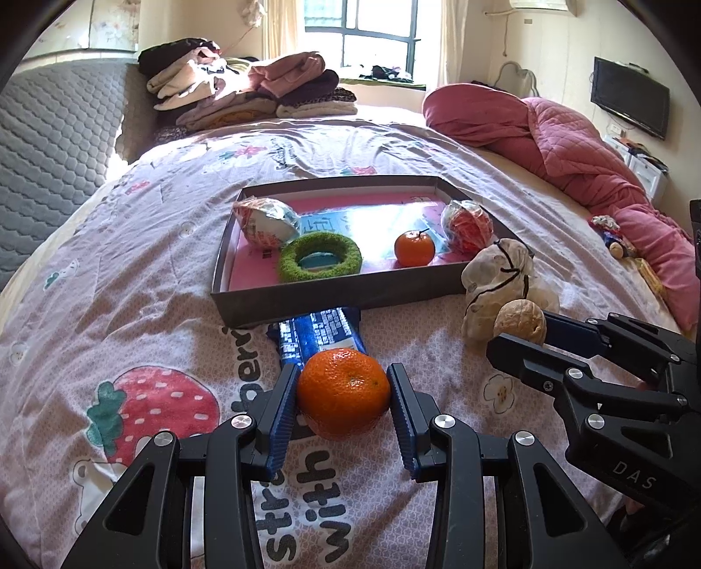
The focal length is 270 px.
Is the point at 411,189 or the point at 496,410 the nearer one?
the point at 496,410

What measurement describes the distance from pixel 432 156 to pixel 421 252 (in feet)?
1.451

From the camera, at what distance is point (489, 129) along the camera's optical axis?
2.194ft

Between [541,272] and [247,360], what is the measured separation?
32.3 cm

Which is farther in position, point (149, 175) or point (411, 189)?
point (149, 175)

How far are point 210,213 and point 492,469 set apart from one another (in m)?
0.397

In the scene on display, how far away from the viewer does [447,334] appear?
19.0cm

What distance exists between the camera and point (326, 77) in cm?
92.2

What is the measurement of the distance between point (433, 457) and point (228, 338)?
0.561ft

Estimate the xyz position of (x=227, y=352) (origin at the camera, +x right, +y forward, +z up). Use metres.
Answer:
(-0.087, 0.182, -0.039)

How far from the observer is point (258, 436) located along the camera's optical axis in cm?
7.3

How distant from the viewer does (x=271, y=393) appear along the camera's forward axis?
3.74 inches

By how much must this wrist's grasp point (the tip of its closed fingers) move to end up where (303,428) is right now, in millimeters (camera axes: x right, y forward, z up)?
(-25, 17, -41)

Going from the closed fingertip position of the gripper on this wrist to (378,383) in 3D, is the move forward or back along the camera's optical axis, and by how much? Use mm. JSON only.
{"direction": "back", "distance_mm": 29}

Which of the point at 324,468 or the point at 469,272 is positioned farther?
the point at 469,272

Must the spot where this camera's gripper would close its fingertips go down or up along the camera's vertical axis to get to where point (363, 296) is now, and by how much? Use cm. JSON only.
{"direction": "up", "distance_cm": 3.7}

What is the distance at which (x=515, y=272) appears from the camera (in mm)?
165

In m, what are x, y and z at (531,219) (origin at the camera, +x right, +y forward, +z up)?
(0.315, 0.368, 0.139)

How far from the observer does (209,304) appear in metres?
0.216

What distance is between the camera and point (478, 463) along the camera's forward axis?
0.188 ft

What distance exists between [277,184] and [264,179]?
0.335 ft

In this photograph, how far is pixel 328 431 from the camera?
0.319ft

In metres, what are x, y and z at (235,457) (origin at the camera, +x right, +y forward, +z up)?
(-0.031, 0.061, -0.044)

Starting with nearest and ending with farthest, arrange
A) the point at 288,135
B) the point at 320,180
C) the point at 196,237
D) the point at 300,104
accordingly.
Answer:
1. the point at 196,237
2. the point at 320,180
3. the point at 288,135
4. the point at 300,104

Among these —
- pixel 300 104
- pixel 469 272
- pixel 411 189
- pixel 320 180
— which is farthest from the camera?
pixel 300 104

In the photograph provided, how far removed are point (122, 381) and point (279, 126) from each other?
0.860m

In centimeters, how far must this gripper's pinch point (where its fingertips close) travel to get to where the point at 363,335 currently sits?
6.6
